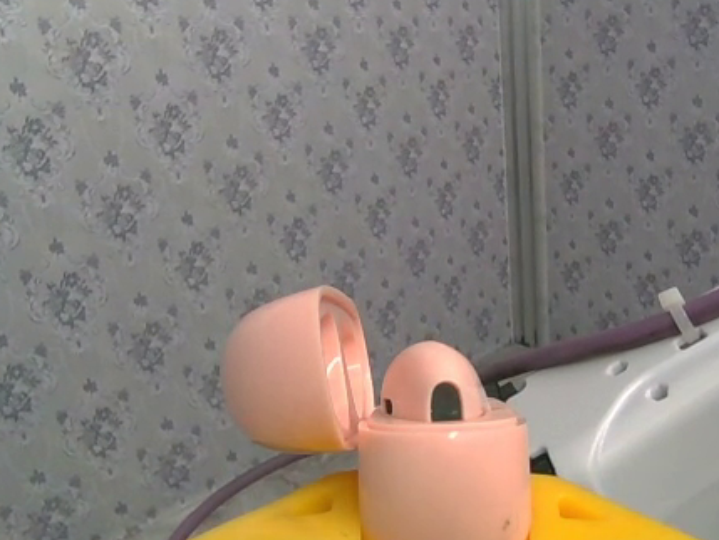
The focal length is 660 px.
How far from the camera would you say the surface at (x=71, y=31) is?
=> Roughly 56.8 centimetres
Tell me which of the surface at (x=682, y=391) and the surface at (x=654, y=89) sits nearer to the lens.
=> The surface at (x=682, y=391)
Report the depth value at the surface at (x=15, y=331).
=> Roughly 57.8 centimetres
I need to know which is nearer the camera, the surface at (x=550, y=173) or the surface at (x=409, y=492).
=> The surface at (x=409, y=492)
